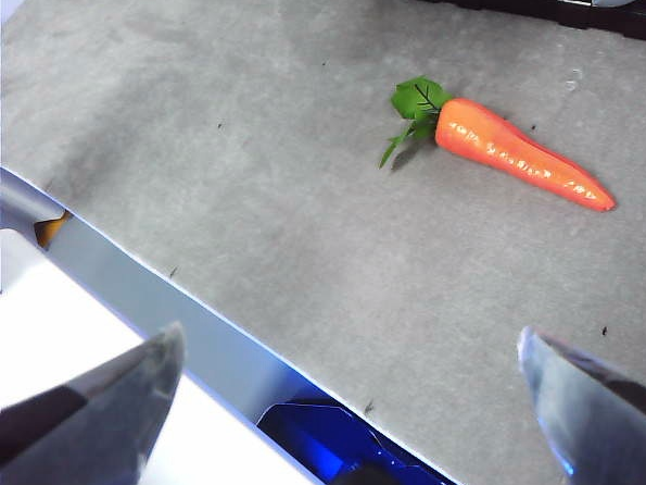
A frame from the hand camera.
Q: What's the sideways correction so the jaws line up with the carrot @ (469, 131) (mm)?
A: Right by 85 mm.
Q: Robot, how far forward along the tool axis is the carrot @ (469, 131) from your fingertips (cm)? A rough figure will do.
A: 26 cm.
